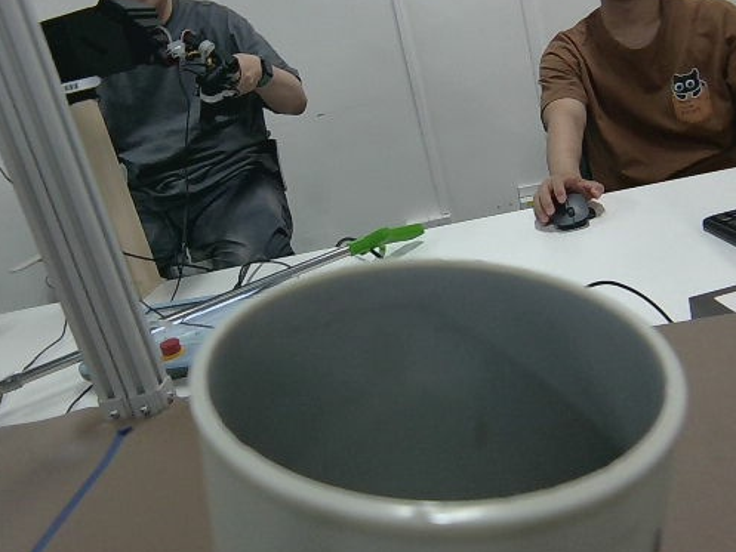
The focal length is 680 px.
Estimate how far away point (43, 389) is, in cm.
105.5
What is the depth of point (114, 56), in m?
1.20
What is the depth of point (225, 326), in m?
0.14
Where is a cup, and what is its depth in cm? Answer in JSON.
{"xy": [425, 416], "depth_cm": 16.1}
